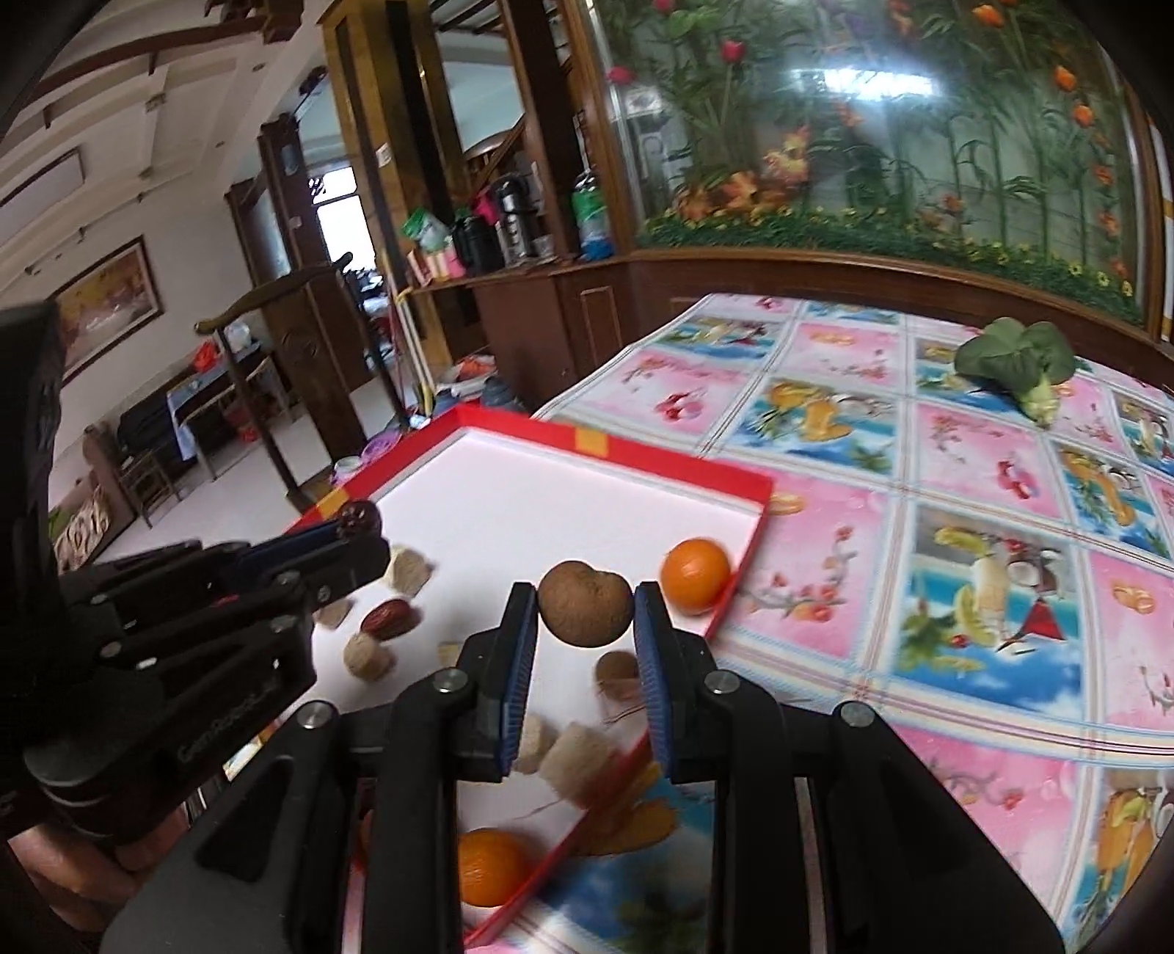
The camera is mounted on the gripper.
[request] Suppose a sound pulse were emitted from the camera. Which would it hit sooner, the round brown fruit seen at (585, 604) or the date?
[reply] the round brown fruit
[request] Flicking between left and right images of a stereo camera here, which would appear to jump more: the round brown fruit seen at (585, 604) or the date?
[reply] the round brown fruit
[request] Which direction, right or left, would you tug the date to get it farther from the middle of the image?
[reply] left
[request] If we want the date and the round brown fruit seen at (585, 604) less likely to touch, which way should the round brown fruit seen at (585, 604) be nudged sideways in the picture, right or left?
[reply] right
